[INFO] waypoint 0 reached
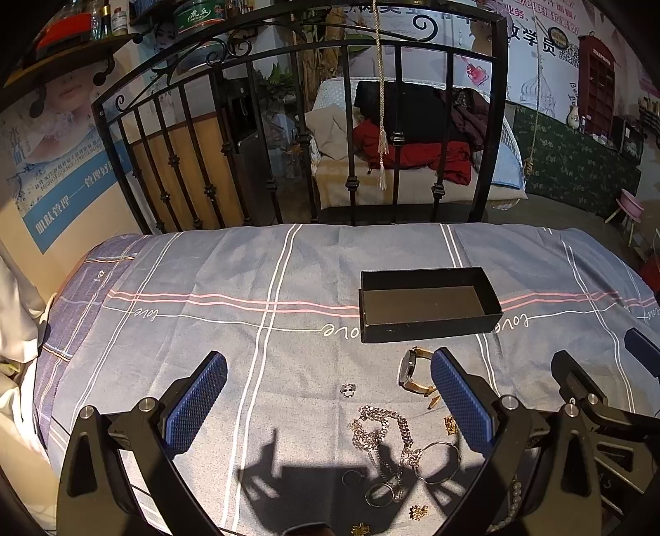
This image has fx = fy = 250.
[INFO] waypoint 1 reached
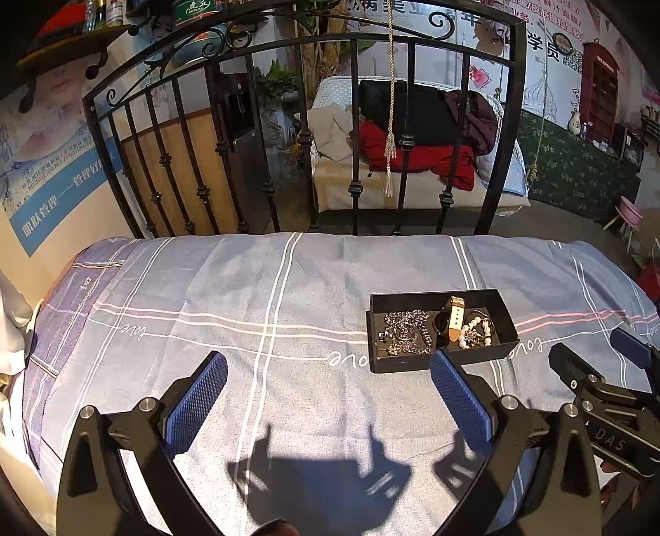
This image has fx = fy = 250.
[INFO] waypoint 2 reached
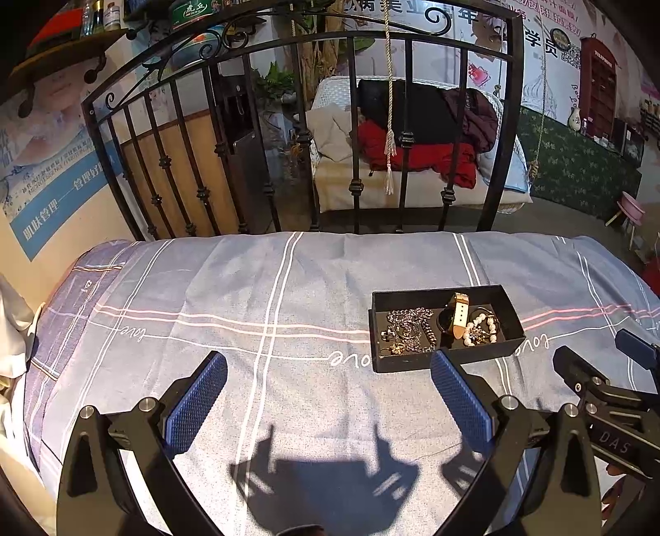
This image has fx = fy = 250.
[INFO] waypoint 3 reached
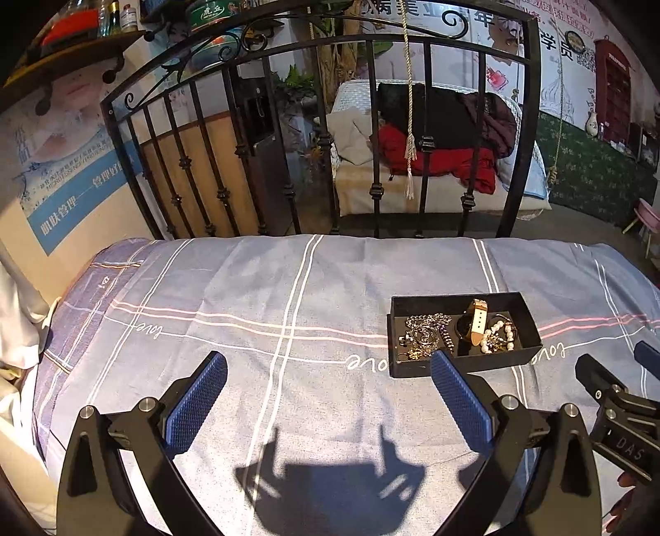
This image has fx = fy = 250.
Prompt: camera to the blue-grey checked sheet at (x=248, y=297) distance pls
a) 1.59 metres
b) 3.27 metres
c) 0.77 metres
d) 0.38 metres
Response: d) 0.38 metres

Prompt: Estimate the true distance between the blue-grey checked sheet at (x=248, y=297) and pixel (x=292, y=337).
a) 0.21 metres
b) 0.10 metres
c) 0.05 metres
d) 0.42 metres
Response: b) 0.10 metres

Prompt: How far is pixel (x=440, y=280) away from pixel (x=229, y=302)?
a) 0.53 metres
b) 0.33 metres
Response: b) 0.33 metres

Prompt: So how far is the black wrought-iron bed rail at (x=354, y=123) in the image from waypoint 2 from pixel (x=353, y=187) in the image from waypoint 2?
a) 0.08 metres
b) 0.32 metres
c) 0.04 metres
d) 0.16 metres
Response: d) 0.16 metres

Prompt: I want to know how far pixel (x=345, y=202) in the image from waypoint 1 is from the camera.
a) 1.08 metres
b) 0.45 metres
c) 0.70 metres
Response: a) 1.08 metres

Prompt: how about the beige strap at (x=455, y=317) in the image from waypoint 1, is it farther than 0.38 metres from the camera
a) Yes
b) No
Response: b) No

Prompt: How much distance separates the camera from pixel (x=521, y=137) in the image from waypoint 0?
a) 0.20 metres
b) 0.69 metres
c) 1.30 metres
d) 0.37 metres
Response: c) 1.30 metres

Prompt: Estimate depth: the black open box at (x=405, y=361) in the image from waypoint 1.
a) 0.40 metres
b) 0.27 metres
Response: b) 0.27 metres

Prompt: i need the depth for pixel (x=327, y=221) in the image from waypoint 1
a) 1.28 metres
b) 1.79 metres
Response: a) 1.28 metres

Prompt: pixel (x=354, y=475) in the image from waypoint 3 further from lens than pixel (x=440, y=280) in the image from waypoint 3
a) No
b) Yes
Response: a) No

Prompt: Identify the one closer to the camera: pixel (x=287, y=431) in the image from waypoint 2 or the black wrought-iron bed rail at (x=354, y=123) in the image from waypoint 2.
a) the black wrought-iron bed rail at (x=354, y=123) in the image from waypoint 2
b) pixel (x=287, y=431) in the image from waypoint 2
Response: b) pixel (x=287, y=431) in the image from waypoint 2

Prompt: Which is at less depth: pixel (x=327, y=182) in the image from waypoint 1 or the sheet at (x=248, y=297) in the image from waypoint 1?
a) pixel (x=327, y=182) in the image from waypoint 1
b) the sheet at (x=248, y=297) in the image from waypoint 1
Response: b) the sheet at (x=248, y=297) in the image from waypoint 1

